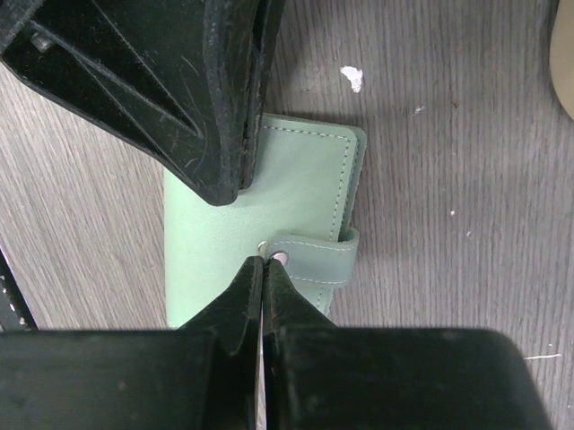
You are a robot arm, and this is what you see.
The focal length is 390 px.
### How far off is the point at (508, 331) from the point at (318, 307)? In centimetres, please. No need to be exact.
9 centimetres

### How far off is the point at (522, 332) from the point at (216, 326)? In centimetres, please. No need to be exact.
16 centimetres

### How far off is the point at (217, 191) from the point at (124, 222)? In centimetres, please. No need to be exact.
8 centimetres

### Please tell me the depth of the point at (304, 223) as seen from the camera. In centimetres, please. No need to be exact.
15 centimetres

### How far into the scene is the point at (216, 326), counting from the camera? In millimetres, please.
81 millimetres

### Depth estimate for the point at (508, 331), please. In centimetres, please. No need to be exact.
18 centimetres

